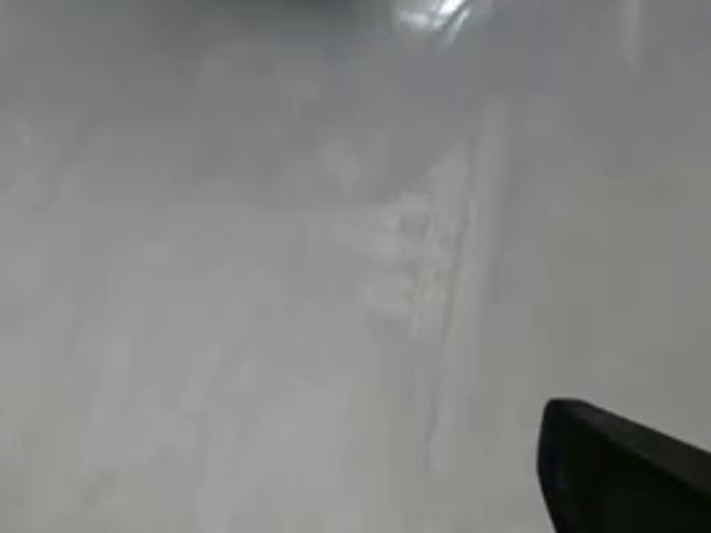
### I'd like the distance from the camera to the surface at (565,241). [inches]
Around 10.9 in.

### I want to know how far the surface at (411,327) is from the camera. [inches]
Maybe 9.7 in.

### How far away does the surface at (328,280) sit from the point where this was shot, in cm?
The camera is 24.4 cm from the surface at (328,280).

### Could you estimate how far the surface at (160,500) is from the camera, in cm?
20.2 cm from the camera.

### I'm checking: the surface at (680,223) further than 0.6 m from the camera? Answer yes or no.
No

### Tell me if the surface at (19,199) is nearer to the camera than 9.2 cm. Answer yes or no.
No

